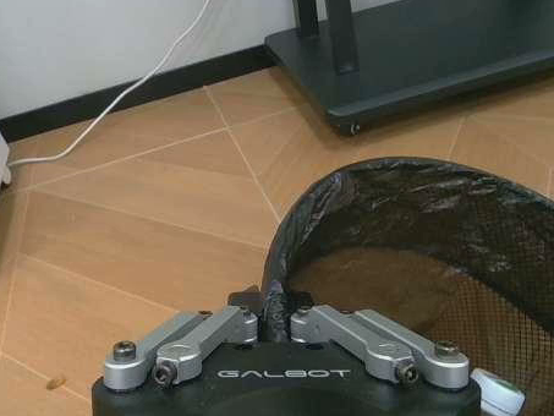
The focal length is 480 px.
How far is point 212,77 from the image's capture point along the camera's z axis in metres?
1.128

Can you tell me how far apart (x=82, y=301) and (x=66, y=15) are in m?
0.638

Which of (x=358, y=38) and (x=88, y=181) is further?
(x=358, y=38)

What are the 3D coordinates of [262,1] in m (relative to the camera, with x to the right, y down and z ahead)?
(-0.034, -0.467, 1.072)

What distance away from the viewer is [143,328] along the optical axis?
595 millimetres

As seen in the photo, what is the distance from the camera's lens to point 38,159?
3.181ft

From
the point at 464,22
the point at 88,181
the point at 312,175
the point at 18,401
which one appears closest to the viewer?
the point at 18,401

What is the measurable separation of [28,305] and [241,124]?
0.516 metres

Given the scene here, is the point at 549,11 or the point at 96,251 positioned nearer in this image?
the point at 96,251

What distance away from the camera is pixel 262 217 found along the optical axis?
733 mm

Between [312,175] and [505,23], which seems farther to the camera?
[505,23]

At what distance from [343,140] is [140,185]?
0.371 metres

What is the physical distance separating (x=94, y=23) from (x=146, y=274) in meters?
0.613

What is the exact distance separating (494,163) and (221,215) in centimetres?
42.4

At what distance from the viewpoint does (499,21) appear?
95.5cm

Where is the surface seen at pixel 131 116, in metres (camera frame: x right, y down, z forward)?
(-0.330, -0.207, 1.064)

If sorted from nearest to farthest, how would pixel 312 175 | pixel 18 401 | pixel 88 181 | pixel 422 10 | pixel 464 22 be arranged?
pixel 18 401 → pixel 312 175 → pixel 88 181 → pixel 464 22 → pixel 422 10

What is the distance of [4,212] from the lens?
841 millimetres

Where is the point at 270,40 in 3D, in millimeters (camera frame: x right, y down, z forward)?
(-14, -371, 1058)

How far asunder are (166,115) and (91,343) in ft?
1.931

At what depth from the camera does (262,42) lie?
1.125 meters

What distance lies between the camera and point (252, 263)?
0.659 m

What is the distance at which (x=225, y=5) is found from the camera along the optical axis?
3.450 ft
